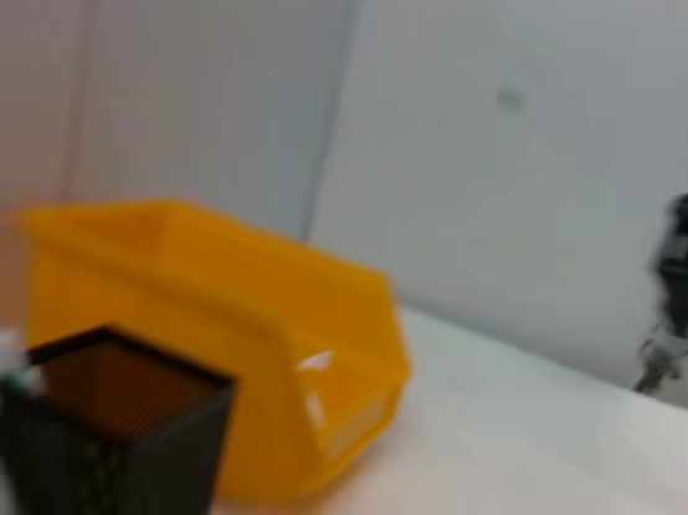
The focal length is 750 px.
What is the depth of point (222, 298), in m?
0.400
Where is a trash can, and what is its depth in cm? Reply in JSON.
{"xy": [117, 434], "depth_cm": 26.5}
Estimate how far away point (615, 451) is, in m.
0.626
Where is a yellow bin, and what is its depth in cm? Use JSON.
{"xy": [257, 331], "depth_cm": 39.7}
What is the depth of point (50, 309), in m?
0.454
